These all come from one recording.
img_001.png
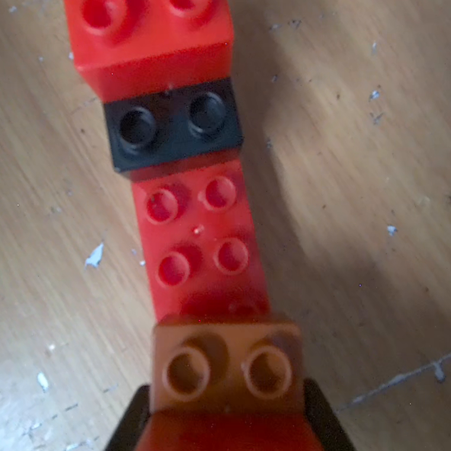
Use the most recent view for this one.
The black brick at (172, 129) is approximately 16 millimetres in width.
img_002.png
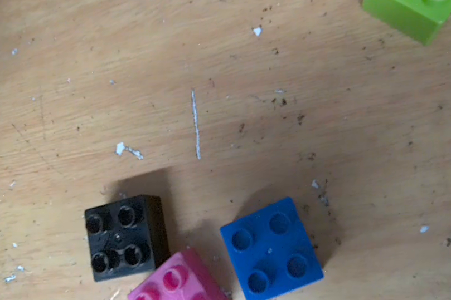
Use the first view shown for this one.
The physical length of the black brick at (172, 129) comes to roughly 30 millimetres.
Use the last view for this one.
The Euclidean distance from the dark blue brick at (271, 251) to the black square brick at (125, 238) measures 64 millimetres.
